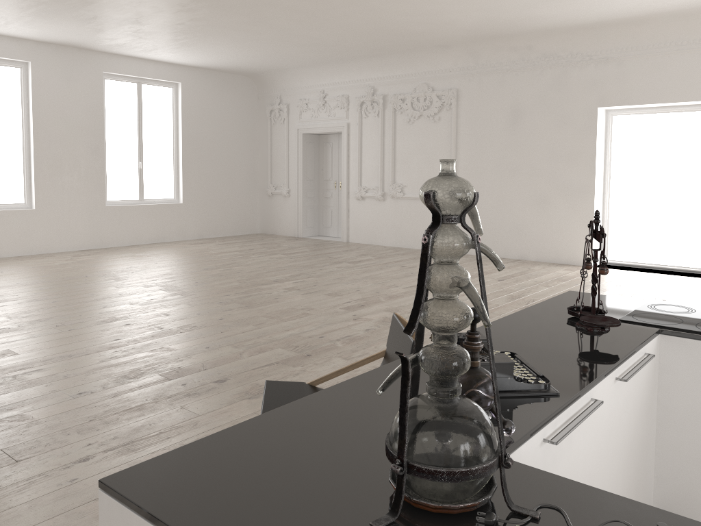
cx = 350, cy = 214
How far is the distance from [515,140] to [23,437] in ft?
29.7

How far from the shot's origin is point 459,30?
32.0 ft

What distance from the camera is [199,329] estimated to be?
5.84 meters

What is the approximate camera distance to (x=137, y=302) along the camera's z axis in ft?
23.0

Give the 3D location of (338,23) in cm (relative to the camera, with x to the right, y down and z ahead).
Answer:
(-19, -296, 937)

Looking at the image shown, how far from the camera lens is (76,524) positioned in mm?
2597

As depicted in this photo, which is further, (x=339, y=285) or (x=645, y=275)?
(x=645, y=275)

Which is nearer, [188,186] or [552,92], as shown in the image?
[552,92]

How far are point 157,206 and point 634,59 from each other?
945cm

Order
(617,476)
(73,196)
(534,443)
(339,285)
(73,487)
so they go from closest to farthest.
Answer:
(534,443), (617,476), (73,487), (339,285), (73,196)

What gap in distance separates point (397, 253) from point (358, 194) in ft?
6.68

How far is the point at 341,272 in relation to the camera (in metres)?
9.18

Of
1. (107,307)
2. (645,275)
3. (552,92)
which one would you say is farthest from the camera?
(552,92)

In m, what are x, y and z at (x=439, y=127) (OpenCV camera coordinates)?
(1.71, -1.69, 11.66)

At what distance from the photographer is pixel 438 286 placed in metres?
1.12

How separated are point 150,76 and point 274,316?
807 cm

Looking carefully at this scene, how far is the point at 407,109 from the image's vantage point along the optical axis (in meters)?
12.1

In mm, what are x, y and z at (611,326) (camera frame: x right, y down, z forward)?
(961, 411, 2228)

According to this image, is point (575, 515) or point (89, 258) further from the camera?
point (89, 258)

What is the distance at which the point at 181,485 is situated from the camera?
121 cm

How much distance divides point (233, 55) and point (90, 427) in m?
9.48

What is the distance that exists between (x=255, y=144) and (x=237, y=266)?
578cm

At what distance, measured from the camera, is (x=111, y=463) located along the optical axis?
124 inches
